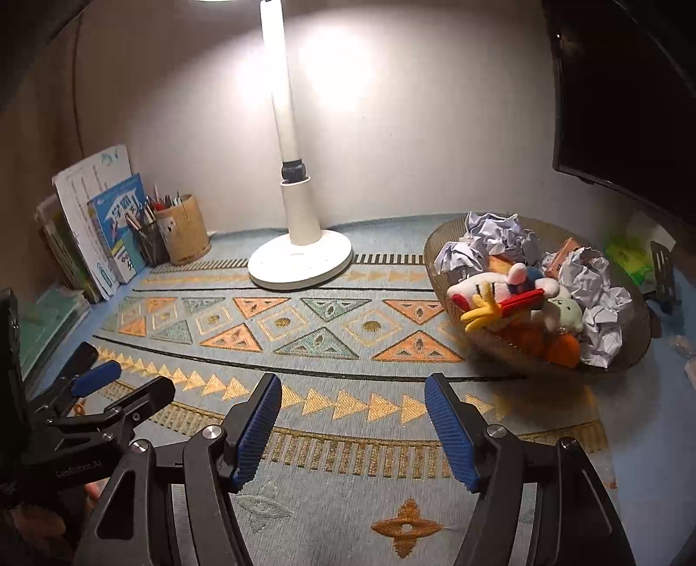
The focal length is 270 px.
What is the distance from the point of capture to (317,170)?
15.72 inches

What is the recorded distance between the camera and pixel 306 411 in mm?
210

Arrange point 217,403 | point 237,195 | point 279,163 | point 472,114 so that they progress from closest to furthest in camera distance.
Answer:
point 217,403, point 472,114, point 279,163, point 237,195

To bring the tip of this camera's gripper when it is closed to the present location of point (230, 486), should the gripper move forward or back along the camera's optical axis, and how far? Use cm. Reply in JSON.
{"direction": "back", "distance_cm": 7.4}

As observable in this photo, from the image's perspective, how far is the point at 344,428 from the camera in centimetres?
19.7

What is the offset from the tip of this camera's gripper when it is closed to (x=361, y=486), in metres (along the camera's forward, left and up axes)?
(0.029, -0.006, -0.087)

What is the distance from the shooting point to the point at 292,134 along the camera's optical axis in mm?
306

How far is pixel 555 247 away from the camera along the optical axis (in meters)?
0.283

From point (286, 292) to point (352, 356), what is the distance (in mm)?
142

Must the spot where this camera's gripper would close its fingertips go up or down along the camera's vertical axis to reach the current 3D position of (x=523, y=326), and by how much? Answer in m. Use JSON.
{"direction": "up", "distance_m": 0.022}

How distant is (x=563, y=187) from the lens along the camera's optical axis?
32.7 cm

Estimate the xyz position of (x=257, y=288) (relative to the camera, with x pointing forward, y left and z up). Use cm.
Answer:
(36.0, 13.2, 2.9)

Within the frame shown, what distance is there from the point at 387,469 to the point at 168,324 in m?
0.335

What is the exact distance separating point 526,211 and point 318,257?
0.366 meters

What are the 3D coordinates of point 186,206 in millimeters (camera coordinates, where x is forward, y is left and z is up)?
(398, 302, 187)

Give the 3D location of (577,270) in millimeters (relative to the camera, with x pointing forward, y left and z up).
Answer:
(180, -208, 35)

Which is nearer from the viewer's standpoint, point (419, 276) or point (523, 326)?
point (523, 326)

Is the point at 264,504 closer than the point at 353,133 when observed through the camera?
Yes

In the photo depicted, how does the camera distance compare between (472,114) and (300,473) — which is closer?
(300,473)

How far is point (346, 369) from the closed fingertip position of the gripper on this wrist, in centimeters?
11.3

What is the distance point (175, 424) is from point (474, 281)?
290 mm

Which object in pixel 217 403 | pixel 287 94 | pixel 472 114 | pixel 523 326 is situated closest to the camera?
pixel 523 326

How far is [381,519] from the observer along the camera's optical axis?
0.451ft

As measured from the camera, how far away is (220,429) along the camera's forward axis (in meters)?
0.070

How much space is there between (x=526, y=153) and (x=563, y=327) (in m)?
0.324

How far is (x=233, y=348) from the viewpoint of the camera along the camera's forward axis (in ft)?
0.899

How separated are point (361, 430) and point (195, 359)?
199 millimetres
